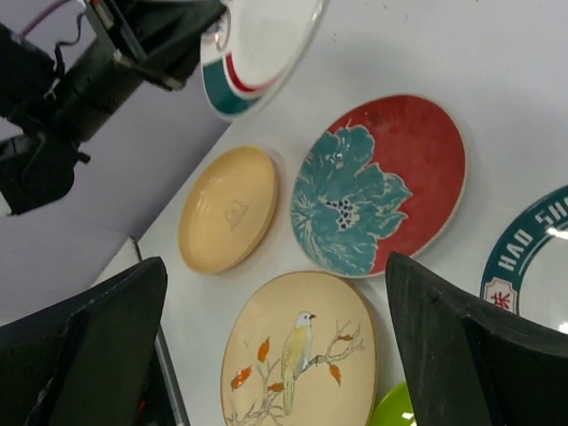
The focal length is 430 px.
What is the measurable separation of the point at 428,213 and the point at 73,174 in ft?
1.16

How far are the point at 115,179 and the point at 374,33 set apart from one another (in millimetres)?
486

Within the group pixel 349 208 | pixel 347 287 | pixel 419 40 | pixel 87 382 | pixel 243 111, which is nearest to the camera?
pixel 87 382

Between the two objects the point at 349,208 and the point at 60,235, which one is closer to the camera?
the point at 349,208

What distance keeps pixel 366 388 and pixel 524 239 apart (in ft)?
0.61

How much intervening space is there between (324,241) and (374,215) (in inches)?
2.51

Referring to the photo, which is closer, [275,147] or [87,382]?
[87,382]

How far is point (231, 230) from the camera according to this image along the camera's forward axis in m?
0.61

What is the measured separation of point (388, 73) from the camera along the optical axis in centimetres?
53.0

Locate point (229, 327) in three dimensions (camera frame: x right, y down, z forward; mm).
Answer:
(-70, 147, 545)

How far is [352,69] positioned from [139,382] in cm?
53.6

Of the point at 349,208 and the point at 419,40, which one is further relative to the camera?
the point at 419,40

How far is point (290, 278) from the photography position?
0.48 m

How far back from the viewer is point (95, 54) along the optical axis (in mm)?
386

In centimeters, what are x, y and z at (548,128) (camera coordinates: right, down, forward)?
(23.7, -7.6, 37.3)

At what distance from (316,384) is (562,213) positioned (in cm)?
27.0

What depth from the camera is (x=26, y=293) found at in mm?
794

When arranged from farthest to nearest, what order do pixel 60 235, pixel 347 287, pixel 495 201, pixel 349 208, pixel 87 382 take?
pixel 60 235, pixel 349 208, pixel 347 287, pixel 495 201, pixel 87 382

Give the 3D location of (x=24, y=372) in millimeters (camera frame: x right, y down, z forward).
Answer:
(-43, 26, 70)

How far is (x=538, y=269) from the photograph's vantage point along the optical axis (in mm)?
331

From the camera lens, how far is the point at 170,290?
664mm

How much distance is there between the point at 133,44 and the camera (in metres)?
0.37

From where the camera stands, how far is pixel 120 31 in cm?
37.5
